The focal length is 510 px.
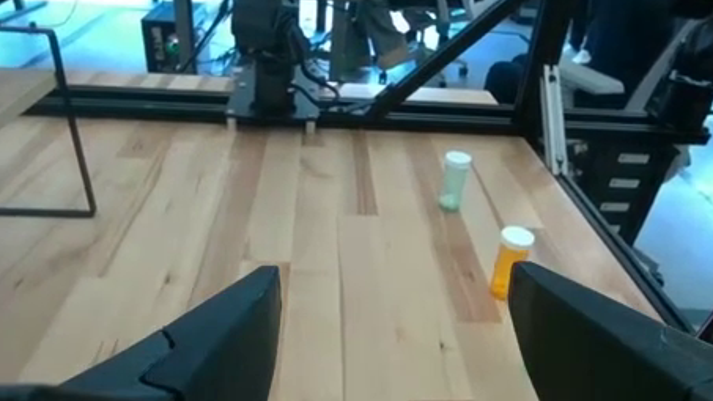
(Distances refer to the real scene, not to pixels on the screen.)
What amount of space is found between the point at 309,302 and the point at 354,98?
1.385 ft

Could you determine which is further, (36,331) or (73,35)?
(73,35)

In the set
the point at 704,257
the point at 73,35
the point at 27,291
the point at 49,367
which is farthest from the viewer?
the point at 73,35

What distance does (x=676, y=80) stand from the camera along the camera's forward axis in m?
0.750

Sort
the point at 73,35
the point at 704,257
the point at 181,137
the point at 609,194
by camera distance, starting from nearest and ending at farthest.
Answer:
the point at 181,137, the point at 609,194, the point at 704,257, the point at 73,35

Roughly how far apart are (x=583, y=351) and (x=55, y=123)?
2.436ft

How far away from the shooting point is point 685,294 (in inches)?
75.53

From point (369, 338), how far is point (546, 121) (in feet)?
1.442

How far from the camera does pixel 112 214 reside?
0.505m

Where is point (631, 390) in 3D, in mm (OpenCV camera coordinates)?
(36, 25, 68)

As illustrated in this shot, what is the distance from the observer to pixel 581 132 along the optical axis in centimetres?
76.0

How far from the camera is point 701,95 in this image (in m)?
0.740

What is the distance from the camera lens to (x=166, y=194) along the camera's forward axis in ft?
1.785

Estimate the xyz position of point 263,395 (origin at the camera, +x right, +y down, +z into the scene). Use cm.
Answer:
(-1.7, 3.5, 9.1)

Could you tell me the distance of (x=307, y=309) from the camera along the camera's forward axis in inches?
16.40

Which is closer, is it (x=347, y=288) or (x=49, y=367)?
(x=49, y=367)

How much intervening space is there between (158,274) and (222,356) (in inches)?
15.69

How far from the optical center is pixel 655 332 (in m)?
0.073

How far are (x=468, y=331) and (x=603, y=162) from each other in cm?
50.0

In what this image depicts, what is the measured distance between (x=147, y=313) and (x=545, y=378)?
36.9 centimetres

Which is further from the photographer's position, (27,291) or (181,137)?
(181,137)

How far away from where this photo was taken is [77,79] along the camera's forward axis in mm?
774

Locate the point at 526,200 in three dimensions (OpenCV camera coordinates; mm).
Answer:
(196, 0, 594)
